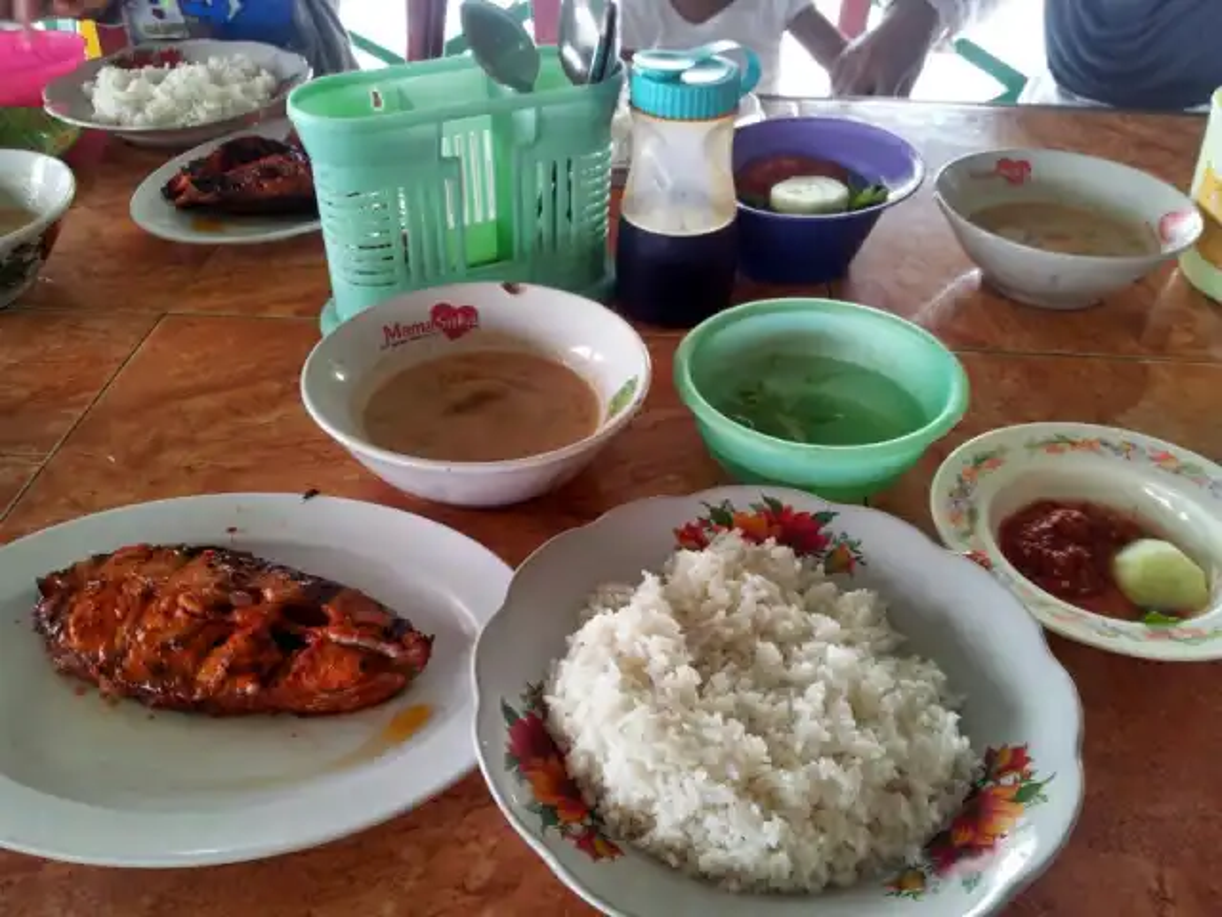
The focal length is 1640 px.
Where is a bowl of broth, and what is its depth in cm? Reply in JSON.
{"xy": [478, 390], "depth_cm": 89.9}
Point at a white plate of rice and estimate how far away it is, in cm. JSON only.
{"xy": [178, 92], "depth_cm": 121.1}
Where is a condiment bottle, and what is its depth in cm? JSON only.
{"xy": [680, 184], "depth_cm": 94.8}
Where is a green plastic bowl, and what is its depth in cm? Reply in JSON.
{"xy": [820, 341], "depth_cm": 91.8}
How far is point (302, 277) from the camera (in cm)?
107.0
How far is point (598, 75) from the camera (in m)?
0.94
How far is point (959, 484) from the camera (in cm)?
85.1
